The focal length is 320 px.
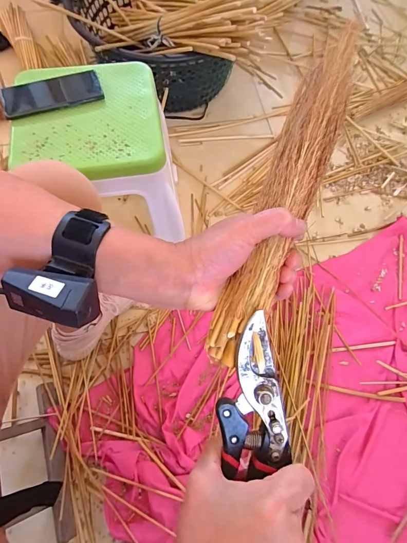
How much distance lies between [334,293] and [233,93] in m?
0.736

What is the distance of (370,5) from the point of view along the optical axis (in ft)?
4.061

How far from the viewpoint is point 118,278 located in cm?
25.5

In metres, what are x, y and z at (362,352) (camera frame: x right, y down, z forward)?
(0.359, 0.183, 0.720)

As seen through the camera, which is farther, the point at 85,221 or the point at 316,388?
the point at 316,388

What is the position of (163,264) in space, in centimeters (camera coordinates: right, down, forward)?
(-3.1, -0.6, 24.4)

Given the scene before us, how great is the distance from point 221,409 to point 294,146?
0.224 metres

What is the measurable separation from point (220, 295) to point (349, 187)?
2.634ft

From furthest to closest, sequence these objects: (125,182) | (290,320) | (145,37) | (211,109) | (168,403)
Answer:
1. (211,109)
2. (145,37)
3. (290,320)
4. (168,403)
5. (125,182)

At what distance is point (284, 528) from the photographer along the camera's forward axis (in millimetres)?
199

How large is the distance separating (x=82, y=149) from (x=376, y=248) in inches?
28.97

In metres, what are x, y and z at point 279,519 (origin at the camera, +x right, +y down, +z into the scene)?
(0.048, 0.156, 0.200)

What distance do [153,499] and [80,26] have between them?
1088mm

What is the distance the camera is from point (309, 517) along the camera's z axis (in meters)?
0.587

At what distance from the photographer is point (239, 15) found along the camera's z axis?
2.168ft

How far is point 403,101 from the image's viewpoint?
1.037m

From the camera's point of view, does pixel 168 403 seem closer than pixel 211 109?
Yes

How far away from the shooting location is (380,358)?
71.5 cm

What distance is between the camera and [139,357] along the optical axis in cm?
70.0

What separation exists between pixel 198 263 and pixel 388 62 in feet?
4.295

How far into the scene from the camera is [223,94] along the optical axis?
103.7cm

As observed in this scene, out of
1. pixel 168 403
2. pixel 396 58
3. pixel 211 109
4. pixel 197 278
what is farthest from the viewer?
pixel 396 58

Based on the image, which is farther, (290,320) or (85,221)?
(290,320)
